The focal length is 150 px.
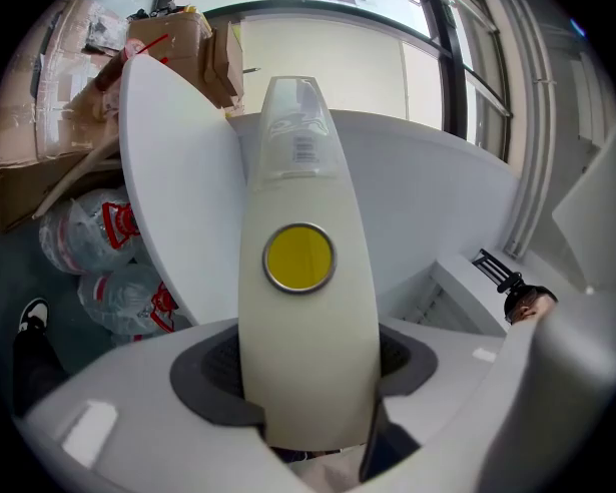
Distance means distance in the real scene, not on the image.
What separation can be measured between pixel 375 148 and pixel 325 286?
0.88 meters

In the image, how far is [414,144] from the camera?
682 millimetres

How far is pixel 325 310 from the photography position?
0.08 metres

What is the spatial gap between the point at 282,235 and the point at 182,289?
202 millimetres

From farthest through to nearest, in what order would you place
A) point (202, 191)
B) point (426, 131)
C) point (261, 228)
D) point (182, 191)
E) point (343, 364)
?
point (426, 131) > point (202, 191) > point (182, 191) > point (261, 228) > point (343, 364)

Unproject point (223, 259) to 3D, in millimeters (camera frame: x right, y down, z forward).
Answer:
(-209, 31, 349)

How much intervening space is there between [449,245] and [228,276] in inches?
74.46

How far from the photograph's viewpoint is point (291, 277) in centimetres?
8.7

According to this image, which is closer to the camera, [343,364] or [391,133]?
[343,364]

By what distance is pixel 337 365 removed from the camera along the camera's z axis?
0.239ft

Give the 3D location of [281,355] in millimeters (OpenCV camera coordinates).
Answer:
(-15, 62, 76)

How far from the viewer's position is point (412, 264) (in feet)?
4.06

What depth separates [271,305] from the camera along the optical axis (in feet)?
0.28

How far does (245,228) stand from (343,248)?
0.219ft

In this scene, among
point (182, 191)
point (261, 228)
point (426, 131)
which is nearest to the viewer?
point (261, 228)

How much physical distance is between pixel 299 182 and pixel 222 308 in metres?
0.32

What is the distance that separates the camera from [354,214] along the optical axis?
0.10 meters

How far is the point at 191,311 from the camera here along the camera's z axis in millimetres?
191

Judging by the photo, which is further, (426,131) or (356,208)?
(426,131)

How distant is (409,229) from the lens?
39.97 inches

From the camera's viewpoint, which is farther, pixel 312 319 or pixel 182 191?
pixel 182 191

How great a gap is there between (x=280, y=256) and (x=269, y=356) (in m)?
0.06

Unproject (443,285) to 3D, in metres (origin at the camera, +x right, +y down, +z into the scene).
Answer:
(1.408, 0.409, 1.236)
